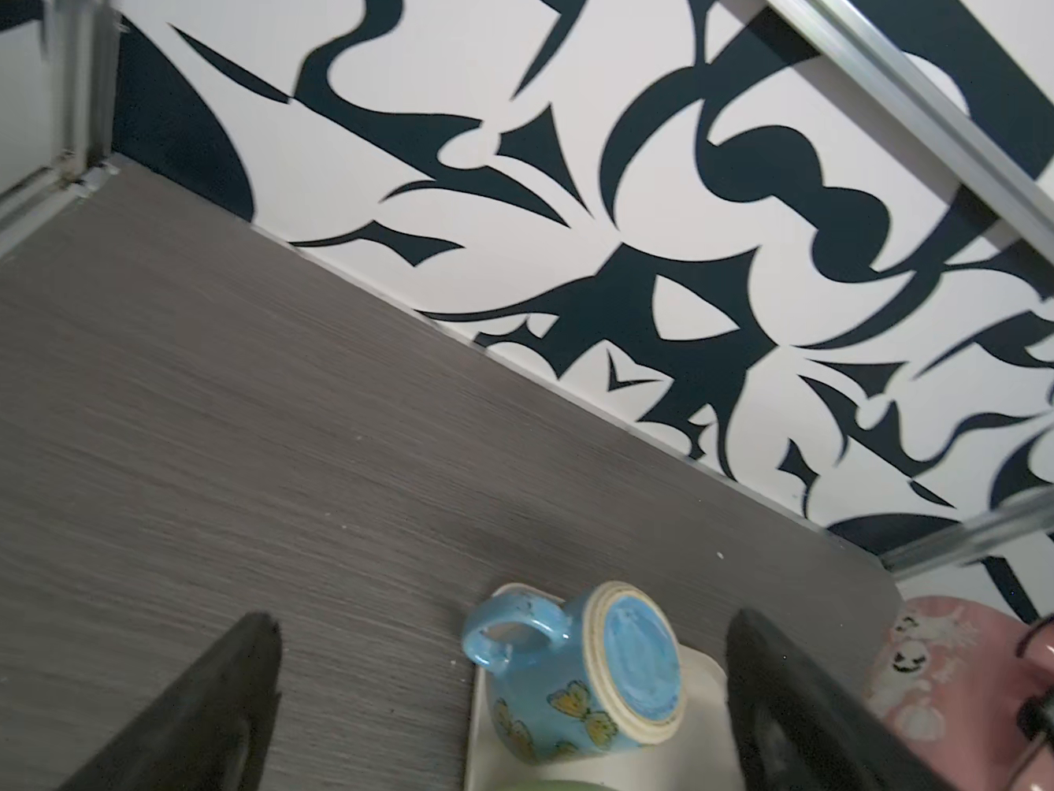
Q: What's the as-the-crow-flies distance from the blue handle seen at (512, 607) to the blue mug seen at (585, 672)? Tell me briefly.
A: Best guess: 5 centimetres.
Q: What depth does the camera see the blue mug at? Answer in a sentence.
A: It's about 31 centimetres away.
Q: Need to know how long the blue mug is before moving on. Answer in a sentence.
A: It's 13 centimetres long.
